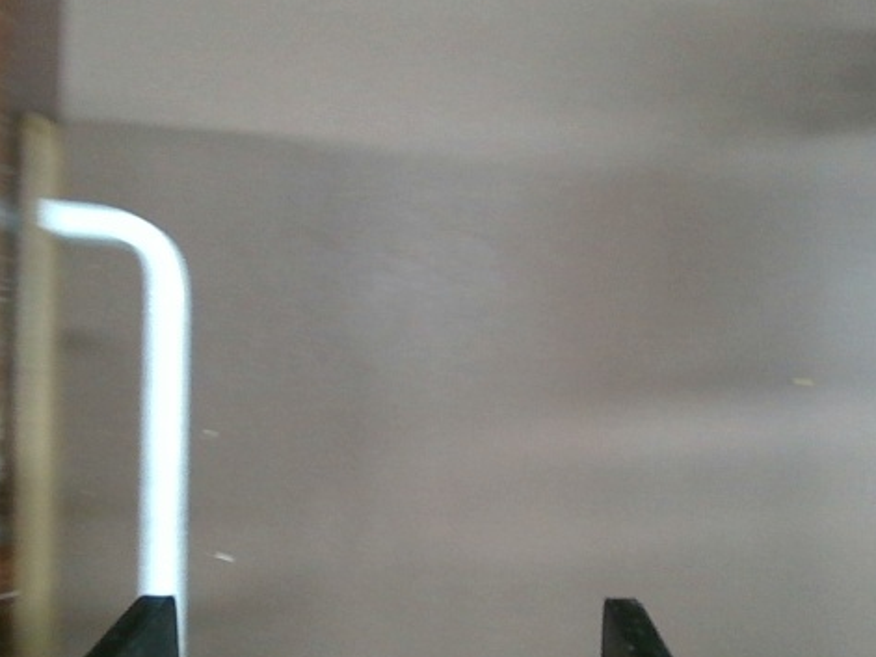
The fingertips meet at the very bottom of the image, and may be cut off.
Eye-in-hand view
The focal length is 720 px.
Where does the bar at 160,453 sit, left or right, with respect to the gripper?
Left

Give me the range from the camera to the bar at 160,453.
Roughly 314 mm

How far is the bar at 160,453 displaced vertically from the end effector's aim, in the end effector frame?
11 mm up

